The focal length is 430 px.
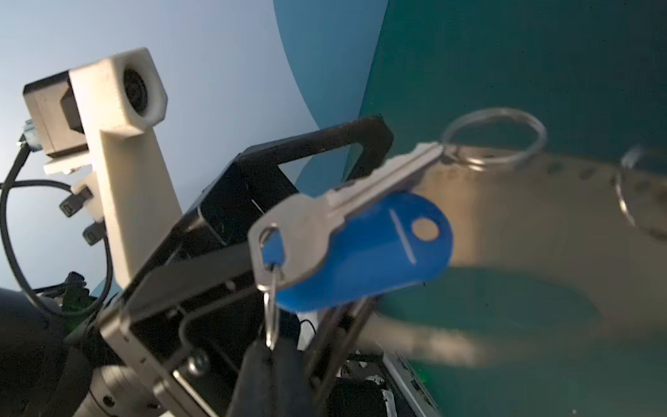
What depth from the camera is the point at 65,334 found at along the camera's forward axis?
0.19 meters

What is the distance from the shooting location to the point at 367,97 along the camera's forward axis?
2.200 ft

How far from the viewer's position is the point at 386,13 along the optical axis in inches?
25.40

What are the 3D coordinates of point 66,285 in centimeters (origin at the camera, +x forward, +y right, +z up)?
(21.7, -14.0, -3.8)

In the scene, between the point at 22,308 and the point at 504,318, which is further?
the point at 504,318

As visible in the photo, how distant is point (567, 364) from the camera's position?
1.154 feet

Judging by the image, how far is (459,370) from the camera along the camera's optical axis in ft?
1.46

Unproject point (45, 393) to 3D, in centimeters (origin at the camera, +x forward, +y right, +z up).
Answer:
(18.7, -12.6, -7.4)

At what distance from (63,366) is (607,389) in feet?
1.04

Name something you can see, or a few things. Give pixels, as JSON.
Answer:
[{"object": "blue-tagged key", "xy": [319, 217]}, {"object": "keyring plate", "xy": [530, 230]}]

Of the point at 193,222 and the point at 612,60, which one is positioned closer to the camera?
the point at 193,222

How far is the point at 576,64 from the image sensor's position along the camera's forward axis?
0.35 meters

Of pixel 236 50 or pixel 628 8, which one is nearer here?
pixel 628 8

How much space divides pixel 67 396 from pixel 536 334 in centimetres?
32.2

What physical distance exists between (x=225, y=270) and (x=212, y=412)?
4.7cm

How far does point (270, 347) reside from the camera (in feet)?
0.31

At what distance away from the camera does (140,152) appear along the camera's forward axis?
0.557ft

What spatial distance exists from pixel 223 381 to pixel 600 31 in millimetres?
348
